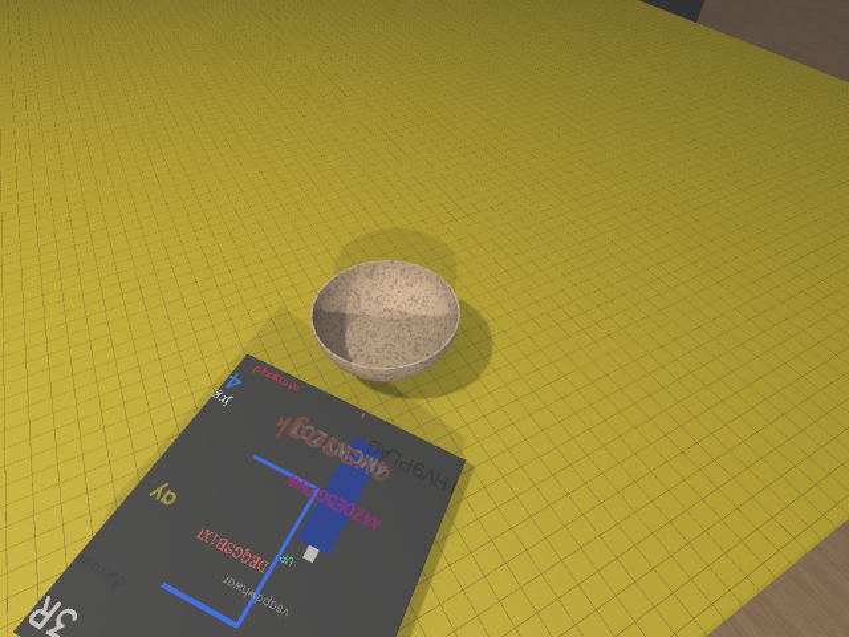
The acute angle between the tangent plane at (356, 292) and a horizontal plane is 60°.
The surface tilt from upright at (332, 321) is 36°.
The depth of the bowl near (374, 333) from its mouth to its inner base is 3 cm.
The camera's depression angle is 48°.
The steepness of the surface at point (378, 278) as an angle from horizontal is 70°.
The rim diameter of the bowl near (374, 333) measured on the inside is 10 cm.
